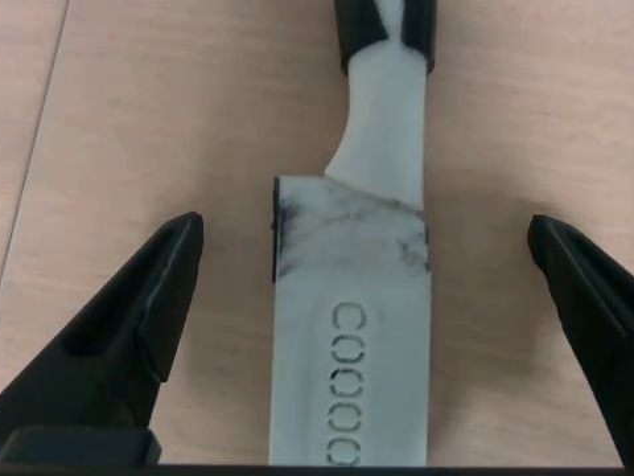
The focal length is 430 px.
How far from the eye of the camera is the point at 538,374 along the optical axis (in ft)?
0.46

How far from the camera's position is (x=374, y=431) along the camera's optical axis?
0.12m

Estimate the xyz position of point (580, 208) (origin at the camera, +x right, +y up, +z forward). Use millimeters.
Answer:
(91, 10, 145)

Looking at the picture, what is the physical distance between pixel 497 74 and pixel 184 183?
117mm

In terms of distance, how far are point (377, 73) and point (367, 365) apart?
0.09 m

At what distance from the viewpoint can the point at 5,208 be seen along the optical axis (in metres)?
0.15

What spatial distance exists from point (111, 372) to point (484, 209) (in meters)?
0.12

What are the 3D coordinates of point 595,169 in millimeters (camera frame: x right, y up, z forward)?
(97, 24, 146)

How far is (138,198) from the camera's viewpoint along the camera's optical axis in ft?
0.50

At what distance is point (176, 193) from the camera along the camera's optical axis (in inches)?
5.95

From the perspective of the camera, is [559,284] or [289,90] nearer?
[559,284]

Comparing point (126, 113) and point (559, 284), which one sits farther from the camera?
point (126, 113)

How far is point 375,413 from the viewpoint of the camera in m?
0.12

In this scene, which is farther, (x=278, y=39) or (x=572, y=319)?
(x=278, y=39)

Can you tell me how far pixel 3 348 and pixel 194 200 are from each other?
0.08 metres

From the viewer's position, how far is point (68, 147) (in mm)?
154

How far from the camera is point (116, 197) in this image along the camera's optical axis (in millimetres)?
152

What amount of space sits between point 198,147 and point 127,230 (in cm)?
3.7

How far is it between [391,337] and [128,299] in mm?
66

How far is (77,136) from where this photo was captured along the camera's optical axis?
0.15 meters

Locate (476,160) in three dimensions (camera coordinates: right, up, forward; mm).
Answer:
(55, 27, 148)
